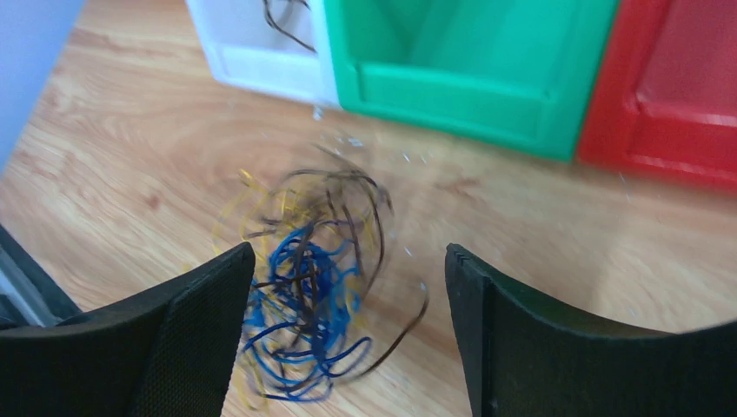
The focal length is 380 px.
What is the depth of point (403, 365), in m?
0.189
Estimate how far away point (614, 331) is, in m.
0.064
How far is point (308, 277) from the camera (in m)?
0.214
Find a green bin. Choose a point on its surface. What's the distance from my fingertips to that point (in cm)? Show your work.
Where the fingertips would meet: at (350, 255), depth: about 14.9 cm
Green bin: at (469, 95), depth: about 16.4 cm
Forward = object depth - fingertip depth = 16.4 - 14.9 = 1.5 cm
Right of the fingertips: about 5.2 cm
Down from the fingertips: about -6.8 cm
Distance = sqrt(forward^2 + right^2 + down^2) = sqrt(1.5^2 + 5.2^2 + (-6.8)^2) = 8.7 cm
